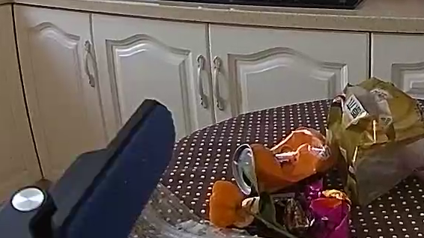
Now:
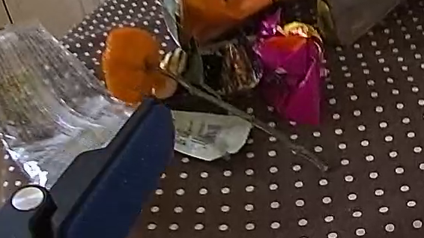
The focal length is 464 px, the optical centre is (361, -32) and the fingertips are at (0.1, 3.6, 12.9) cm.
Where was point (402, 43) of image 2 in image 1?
[400, 207]
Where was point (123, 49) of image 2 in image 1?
[223, 196]
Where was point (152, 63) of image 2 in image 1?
[240, 205]
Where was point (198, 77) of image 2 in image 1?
[271, 217]
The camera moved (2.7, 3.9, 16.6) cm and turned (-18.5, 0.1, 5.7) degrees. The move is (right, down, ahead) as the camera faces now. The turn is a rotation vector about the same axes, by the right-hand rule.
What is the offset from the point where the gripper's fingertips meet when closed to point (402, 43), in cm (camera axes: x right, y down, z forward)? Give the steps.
Match in image 1: (400, 207)
Lens distortion: too large to triangulate
Depth by eye: about 30.6 cm
Right of the camera = (x - centre x) * depth / focal length = (402 - 361) * 30.6 / 464 = 2.7 cm
Down from the camera = (y - centre y) * depth / focal length = (43 - (-32)) * 30.6 / 464 = 4.9 cm
From the fingertips = (right, down, depth) - fingertips = (2.7, 4.9, 30.6) - (0.1, 3.6, 12.9) = (2.6, 1.3, 17.7) cm
Between the fingers? no
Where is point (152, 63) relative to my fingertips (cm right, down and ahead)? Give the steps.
Match in image 1: (240, 205)
Lens distortion: noticeable, but triangulation still works here
With the camera's turn undone = (240, 205) rotated by (18.5, -0.1, -5.7) degrees = (266, 47)
Shift in x = 266 - 152 = 114 px
Pixels from centre = 266 - 361 = -95 px
Depth = (focal length * move right - pixels from centre * move ahead) / shift = (464 * 2.7 - (-95) * 16.6) / 114 = (1252.8 - (-1577)) / 114 = 2829.8 / 114 = 24.8 cm
Right of the camera: about -12.2 cm
Down from the camera: about 5.6 cm
From the fingertips = (right, down, depth) - fingertips = (-12.2, 5.6, 24.8) - (0.1, 3.6, 12.9) = (-12.3, 2.0, 11.9) cm
Between the fingers? no
